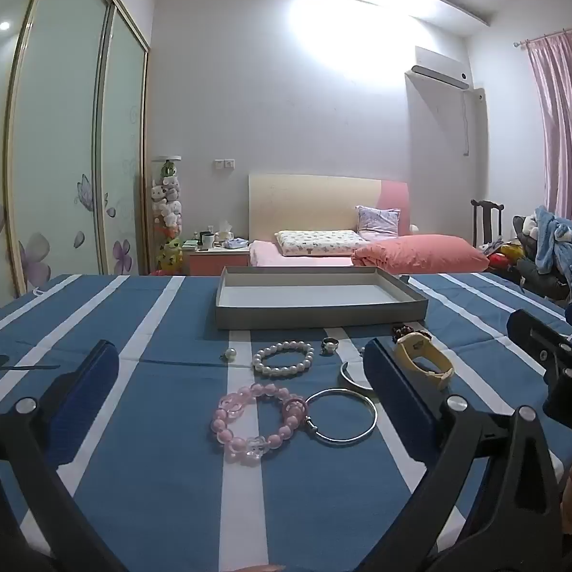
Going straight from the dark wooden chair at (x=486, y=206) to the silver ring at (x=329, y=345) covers 2.815 metres.
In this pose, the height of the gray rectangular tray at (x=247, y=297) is 0.035 metres.
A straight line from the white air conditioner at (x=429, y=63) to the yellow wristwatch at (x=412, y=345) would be 3.118 metres long.
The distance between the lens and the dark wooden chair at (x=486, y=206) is 2.027 metres.
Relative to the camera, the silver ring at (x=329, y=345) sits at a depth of 0.335 metres.
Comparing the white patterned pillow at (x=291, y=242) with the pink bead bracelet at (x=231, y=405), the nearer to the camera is the pink bead bracelet.
